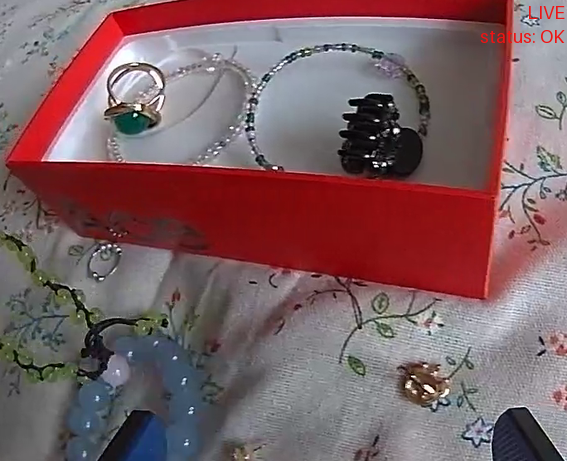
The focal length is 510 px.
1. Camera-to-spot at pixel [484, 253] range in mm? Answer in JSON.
{"estimate_mm": 131}
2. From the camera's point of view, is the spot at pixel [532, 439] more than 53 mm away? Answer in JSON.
{"estimate": true}
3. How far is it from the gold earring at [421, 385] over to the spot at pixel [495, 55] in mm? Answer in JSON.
{"estimate_mm": 111}
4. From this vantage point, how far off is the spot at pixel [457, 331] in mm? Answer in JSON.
{"estimate_mm": 154}
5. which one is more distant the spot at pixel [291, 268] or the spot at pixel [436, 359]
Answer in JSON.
{"estimate": "spot at pixel [291, 268]"}
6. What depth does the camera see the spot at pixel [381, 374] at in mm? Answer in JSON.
{"estimate_mm": 153}
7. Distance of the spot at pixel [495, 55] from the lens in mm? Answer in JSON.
{"estimate_mm": 153}
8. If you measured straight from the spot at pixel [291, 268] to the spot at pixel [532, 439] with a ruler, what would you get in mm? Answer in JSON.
{"estimate_mm": 110}
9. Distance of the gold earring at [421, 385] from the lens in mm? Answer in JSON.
{"estimate_mm": 149}
